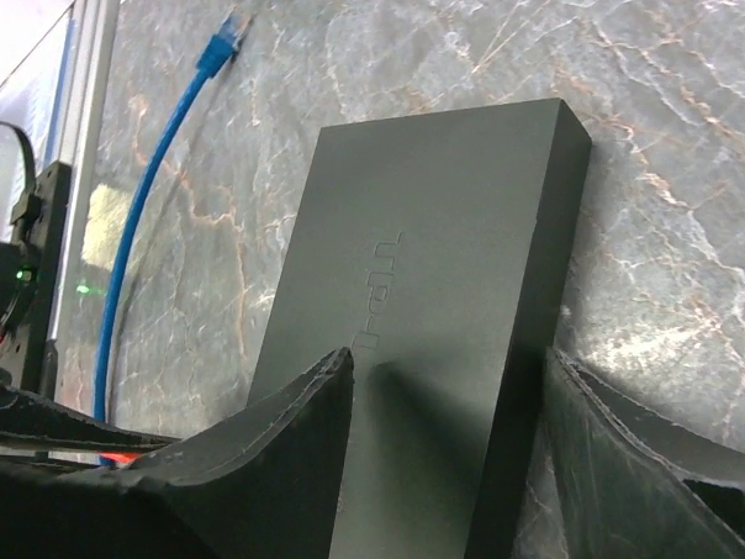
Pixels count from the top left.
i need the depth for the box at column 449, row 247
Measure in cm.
15.2cm.
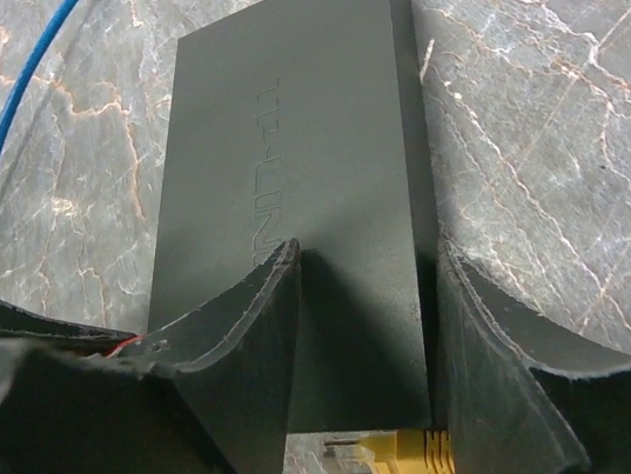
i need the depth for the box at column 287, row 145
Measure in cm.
16.9cm.
